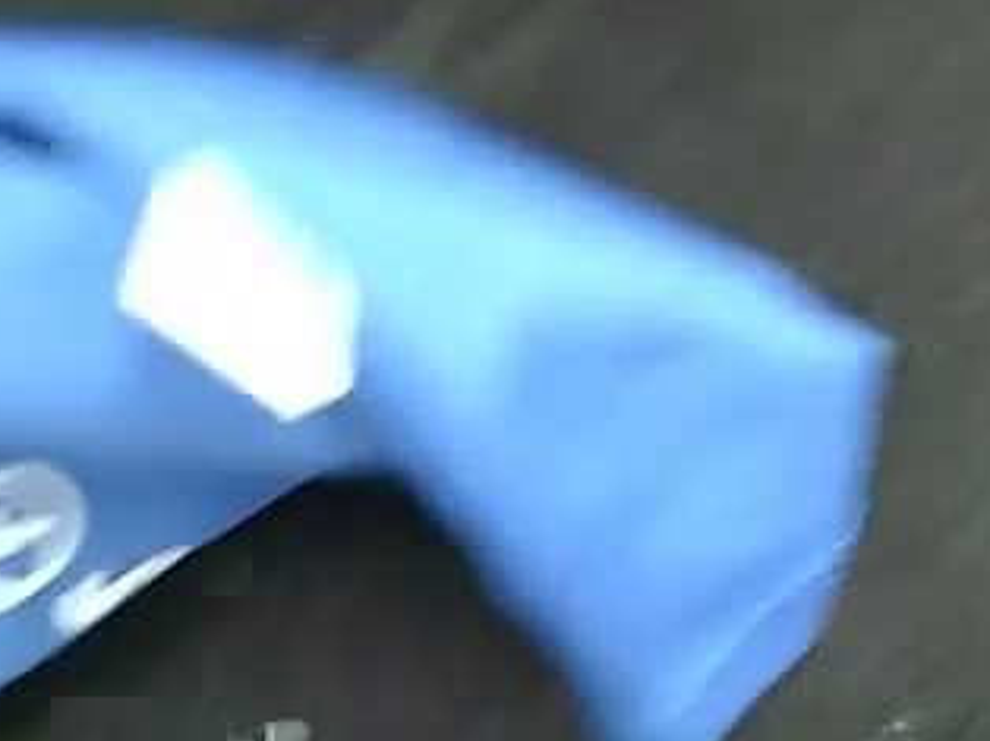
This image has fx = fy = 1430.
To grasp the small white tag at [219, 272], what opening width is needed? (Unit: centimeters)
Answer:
1.7 centimeters wide.
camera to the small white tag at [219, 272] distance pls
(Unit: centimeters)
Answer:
14.5 centimeters.
